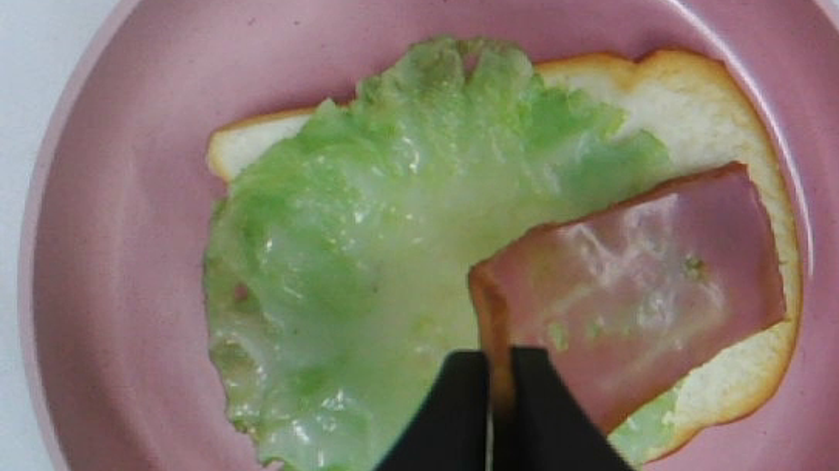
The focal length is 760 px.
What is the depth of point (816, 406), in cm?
20.1
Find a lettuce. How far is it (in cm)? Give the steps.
Location: (348, 237)
Edges: (227, 400), (544, 84)
Size in the image = √((544 − 227)² + (400 − 84)²) = 448 px
Actual size ≈ 10.3 cm
Distance = focal length × actual size ÷ size in the image = 760 × 10.3 ÷ 448 = 17.5 cm
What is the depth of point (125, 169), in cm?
18.3
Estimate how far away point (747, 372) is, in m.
0.19
